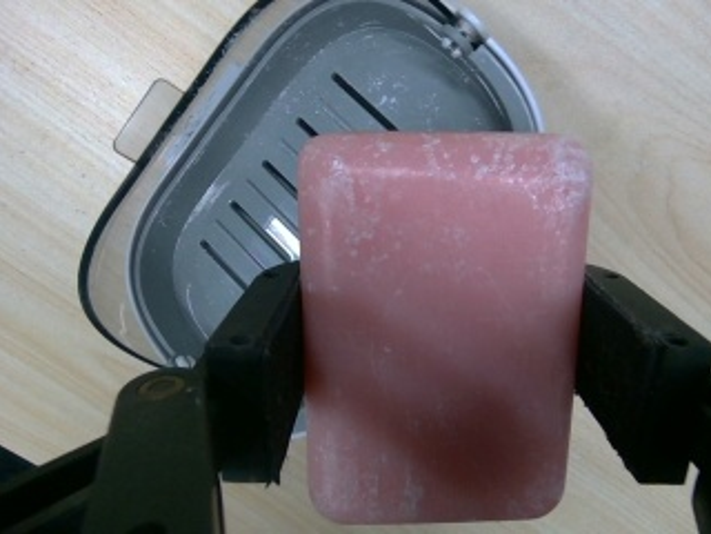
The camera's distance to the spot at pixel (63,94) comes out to 17.4 centimetres.
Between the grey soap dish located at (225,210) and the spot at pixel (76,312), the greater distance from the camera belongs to the spot at pixel (76,312).
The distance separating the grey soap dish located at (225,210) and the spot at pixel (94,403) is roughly 11.6 centimetres.
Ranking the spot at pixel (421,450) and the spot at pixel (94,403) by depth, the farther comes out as the spot at pixel (94,403).
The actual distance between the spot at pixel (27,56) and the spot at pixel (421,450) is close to 18.2 centimetres.
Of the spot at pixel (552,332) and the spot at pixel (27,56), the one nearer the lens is the spot at pixel (552,332).
